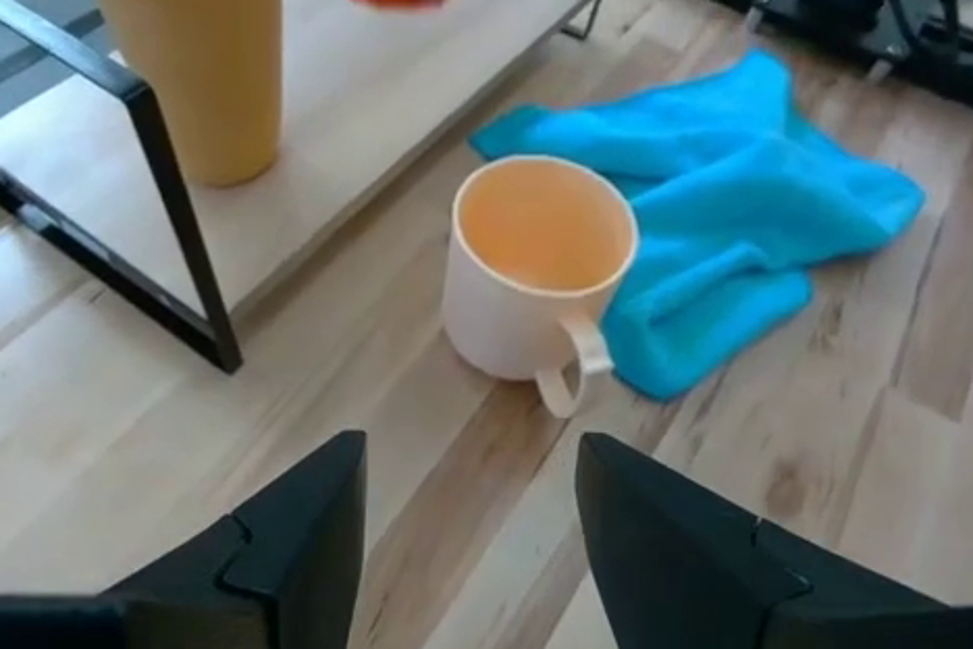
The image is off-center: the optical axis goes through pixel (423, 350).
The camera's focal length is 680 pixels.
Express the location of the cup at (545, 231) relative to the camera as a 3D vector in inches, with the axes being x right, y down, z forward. [2.6, -2.5, 14.2]
